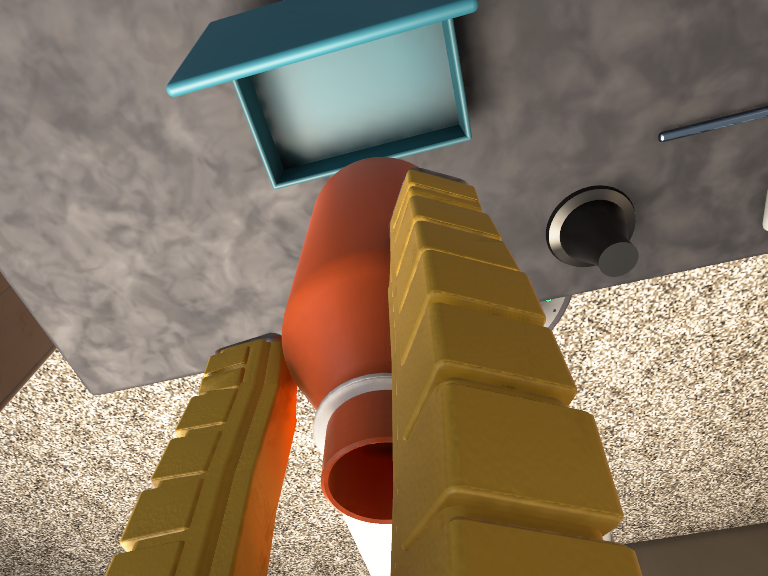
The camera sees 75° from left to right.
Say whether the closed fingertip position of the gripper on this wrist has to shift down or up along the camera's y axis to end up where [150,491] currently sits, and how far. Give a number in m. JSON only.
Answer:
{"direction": "down", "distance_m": 0.027}

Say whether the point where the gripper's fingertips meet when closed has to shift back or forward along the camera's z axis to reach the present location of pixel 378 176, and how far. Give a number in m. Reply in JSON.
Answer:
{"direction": "forward", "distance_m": 0.031}

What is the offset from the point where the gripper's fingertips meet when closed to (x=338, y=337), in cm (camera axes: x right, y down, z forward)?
(-1.1, -0.3, -2.6)

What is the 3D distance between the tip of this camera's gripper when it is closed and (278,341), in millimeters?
30

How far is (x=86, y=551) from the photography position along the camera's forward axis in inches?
84.60

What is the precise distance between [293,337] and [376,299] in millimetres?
25

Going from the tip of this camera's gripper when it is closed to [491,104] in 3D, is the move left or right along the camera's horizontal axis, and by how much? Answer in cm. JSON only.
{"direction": "right", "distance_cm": 9.8}

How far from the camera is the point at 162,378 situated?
2.050ft

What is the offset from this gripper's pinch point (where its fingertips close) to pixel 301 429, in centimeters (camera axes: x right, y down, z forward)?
(-29.3, 48.8, 164.9)

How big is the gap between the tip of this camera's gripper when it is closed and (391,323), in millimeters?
44

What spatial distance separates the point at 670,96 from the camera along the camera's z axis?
459mm

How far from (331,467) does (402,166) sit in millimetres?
119

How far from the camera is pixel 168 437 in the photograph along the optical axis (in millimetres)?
1803

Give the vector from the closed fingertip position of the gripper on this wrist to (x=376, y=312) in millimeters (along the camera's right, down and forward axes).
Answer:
(-2, -9, -26)

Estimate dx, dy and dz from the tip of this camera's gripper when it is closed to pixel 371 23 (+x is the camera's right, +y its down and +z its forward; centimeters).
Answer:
(-0.7, -15.8, 13.3)

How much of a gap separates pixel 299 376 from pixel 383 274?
34mm

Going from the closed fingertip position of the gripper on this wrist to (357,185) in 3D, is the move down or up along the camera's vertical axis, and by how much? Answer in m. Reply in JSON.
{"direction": "up", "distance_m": 0.048}

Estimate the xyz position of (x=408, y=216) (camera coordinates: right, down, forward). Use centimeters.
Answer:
(0.5, -1.4, 9.5)

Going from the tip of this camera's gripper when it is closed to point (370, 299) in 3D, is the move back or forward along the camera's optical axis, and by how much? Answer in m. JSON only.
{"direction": "back", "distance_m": 0.024}

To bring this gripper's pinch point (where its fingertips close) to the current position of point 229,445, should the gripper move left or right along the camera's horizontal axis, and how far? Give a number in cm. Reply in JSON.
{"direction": "left", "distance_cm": 3.3}
